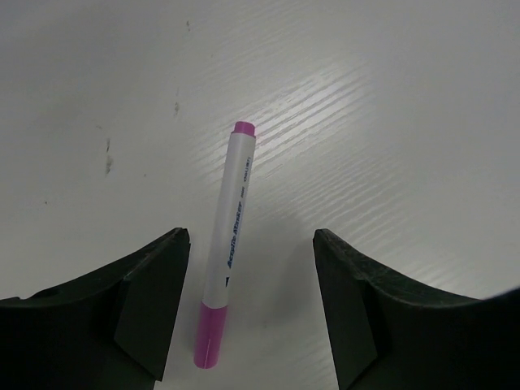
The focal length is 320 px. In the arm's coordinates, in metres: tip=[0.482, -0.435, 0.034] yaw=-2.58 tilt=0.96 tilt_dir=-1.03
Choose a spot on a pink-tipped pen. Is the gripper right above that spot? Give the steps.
Pink-tipped pen: at (229, 236)
Going straight down, the gripper lands at: (250, 233)
Error right in the image ~ -0.010 m
Error up in the image ~ -0.001 m
Image right, in the arm's axes = (cos(yaw), sin(yaw)) = (cos(-2.58), sin(-2.58)) = (-0.846, -0.533)
Image up, in the arm's axes = (-sin(yaw), cos(yaw)) = (0.533, -0.846)
Move = error right * image right + error up * image up = -0.010 * (-0.846, -0.533) + (-0.001) * (0.533, -0.846) = (0.008, 0.006) m
Target = tip + move = (0.482, -0.435) + (0.008, 0.006) = (0.490, -0.429) m
Length of the move = sqrt(0.008**2 + 0.006**2) = 0.010 m
Lined up (within 0.02 m)? 0.010 < 0.02, so yes
